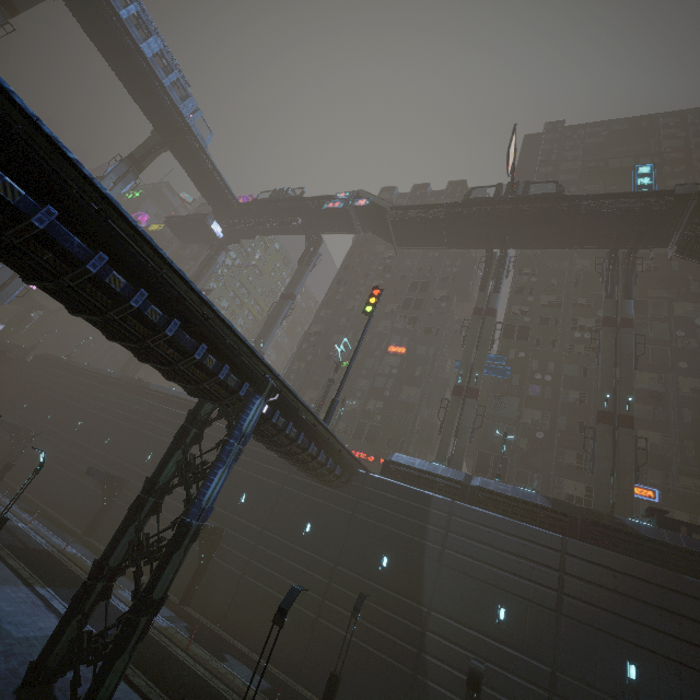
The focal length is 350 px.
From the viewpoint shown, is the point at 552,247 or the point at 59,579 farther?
the point at 552,247

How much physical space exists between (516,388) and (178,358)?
3172 cm

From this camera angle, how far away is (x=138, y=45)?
36.6 m

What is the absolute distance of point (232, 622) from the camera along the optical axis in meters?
22.2

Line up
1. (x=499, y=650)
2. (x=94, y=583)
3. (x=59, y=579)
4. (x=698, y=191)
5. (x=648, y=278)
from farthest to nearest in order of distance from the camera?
(x=648, y=278) > (x=698, y=191) > (x=59, y=579) > (x=499, y=650) > (x=94, y=583)

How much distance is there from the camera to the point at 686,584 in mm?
16688

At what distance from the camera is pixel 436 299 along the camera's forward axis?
46.6 metres

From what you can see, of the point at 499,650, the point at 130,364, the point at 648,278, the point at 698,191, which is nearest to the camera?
the point at 499,650

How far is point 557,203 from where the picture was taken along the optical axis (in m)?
31.1

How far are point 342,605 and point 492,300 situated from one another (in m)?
28.6

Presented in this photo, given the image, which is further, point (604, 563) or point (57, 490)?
point (57, 490)

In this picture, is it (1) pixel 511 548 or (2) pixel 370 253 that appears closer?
(1) pixel 511 548

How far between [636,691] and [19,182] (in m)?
28.4

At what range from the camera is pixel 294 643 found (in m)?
20.5

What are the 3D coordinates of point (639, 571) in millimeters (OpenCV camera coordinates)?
(14426, 11045, 17453)

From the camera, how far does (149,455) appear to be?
32125 millimetres

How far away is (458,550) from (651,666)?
29.4 feet

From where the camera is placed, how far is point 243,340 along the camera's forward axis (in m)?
12.8

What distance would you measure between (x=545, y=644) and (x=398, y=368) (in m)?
26.7

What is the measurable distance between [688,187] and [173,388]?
50882 millimetres

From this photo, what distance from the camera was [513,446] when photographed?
107ft

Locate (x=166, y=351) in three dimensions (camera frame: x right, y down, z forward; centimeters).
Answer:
(-586, 5, 1120)

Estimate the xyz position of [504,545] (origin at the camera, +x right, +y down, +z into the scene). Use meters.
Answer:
(8.76, 11.05, 19.81)
